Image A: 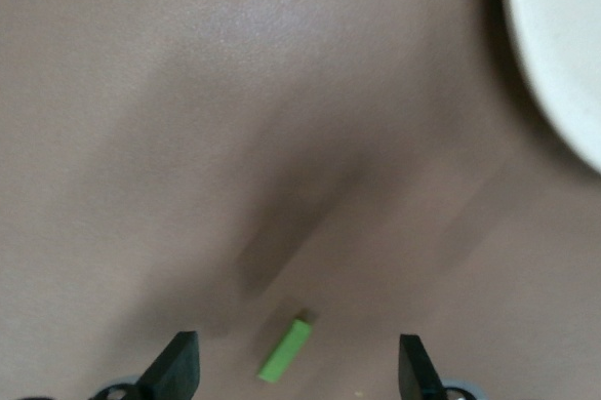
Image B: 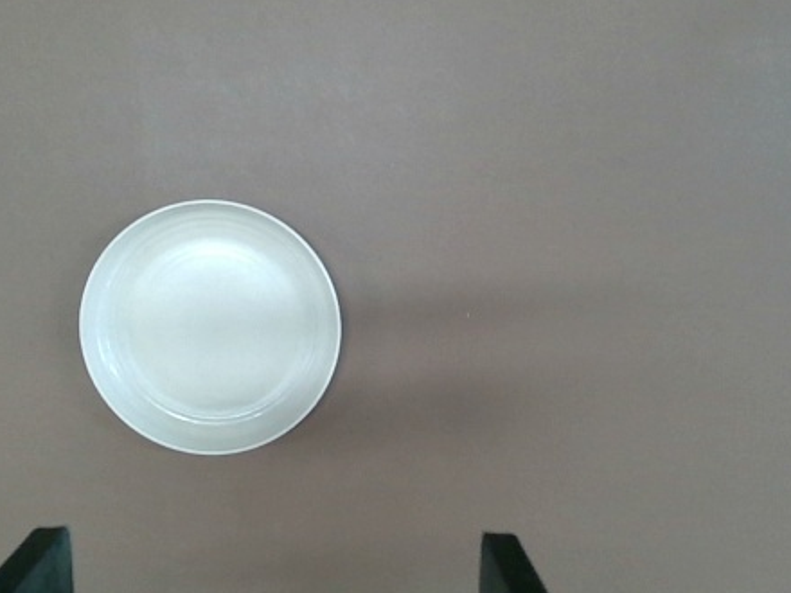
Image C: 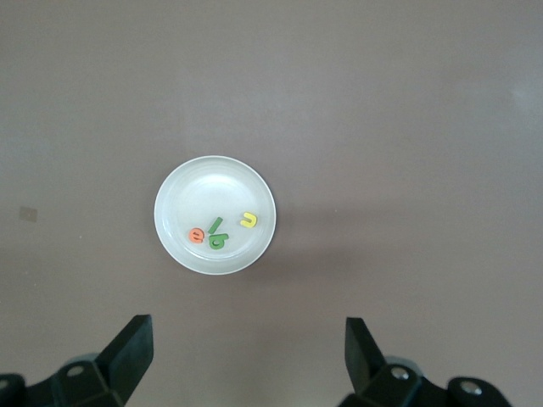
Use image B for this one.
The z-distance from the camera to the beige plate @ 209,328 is 21.7 inches.
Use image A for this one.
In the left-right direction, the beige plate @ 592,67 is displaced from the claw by 4.8 inches right.
